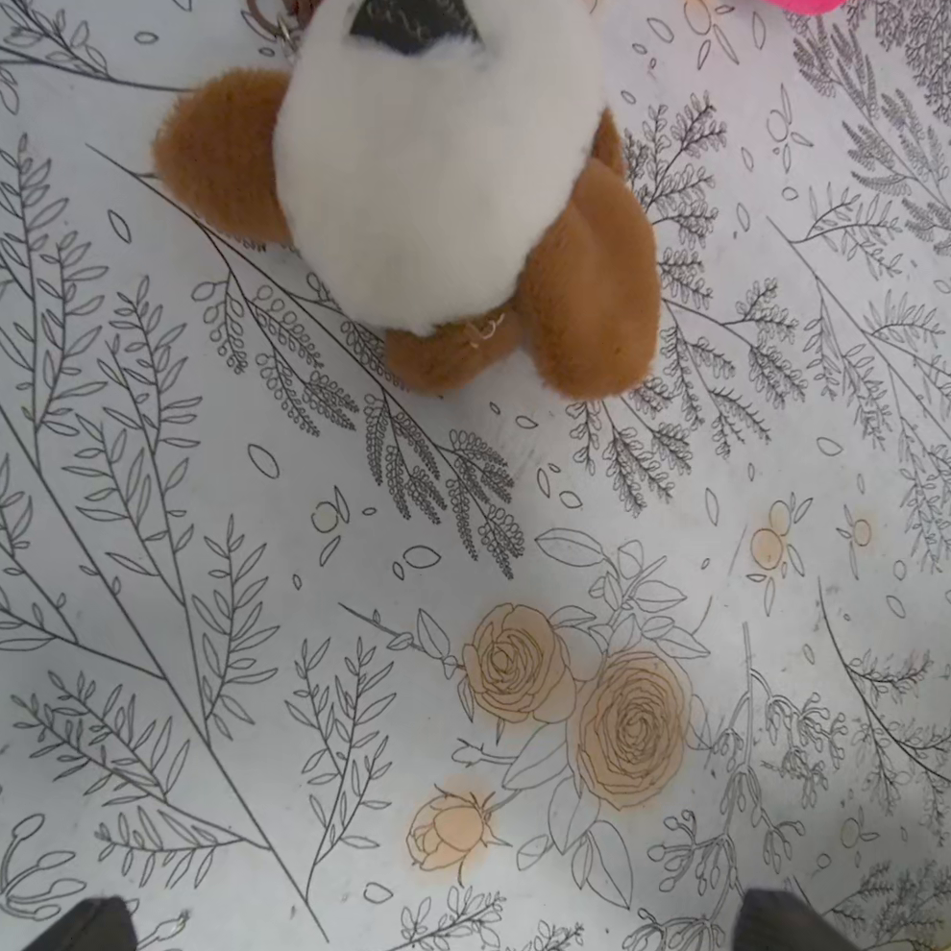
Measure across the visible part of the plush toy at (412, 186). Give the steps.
True span ~ 8.8 cm
Edges: (167, 186), (625, 186)
Apparent span = 625 - 167 = 458 px
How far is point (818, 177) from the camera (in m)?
0.193
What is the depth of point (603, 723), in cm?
16.6
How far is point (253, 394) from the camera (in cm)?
13.1
